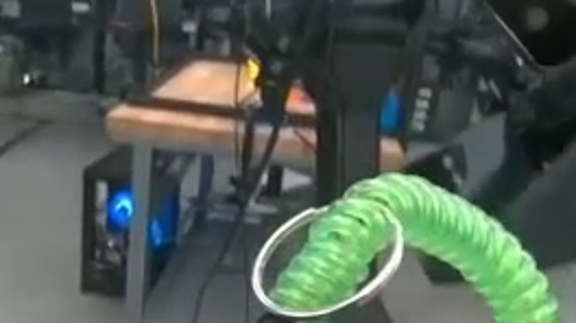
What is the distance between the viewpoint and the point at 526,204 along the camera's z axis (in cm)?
20.3

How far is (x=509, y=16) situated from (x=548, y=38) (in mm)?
16

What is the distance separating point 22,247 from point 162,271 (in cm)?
82.5

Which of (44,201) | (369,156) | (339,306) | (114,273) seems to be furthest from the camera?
(44,201)

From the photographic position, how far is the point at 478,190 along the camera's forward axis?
0.818 feet

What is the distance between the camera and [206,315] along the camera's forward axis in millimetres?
2240

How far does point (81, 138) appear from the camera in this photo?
4461mm

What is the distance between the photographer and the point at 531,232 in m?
0.202

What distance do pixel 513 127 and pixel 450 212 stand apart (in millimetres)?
163

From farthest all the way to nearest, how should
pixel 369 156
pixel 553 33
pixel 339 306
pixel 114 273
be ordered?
pixel 114 273 → pixel 369 156 → pixel 553 33 → pixel 339 306

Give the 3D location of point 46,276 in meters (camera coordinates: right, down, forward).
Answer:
(-0.944, 0.448, 2.692)

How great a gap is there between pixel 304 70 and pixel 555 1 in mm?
293

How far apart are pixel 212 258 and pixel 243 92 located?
26.56 inches

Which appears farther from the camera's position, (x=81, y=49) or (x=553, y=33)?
(x=81, y=49)

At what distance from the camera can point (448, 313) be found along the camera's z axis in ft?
9.335

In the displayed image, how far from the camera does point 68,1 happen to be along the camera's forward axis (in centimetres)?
454.1

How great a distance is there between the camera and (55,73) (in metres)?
5.049

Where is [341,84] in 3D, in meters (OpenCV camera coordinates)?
(0.038, -0.055, 0.523)

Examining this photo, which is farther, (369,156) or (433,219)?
(369,156)

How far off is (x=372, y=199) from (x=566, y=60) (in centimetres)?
17.8

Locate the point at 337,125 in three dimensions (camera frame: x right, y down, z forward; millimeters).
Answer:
(36, -26, 531)

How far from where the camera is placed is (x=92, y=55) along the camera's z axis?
4.999 metres

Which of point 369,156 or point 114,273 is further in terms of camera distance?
point 114,273
